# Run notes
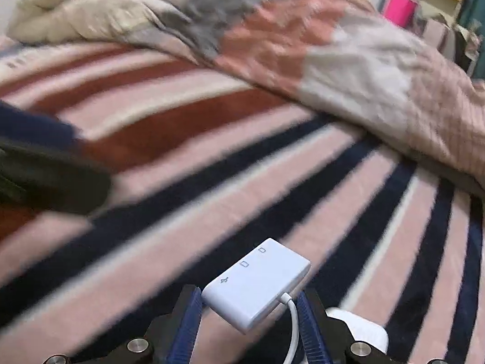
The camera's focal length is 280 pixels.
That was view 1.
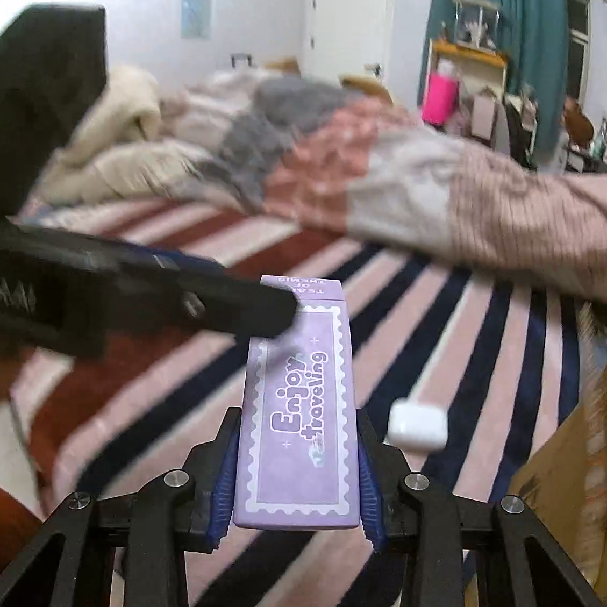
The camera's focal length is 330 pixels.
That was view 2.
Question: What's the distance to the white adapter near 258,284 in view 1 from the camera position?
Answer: Depth: 11.7 cm.

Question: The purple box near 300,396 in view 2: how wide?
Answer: I'd put it at 3.6 cm.

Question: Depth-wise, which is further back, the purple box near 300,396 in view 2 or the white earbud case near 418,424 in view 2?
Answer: The white earbud case, I'd say.

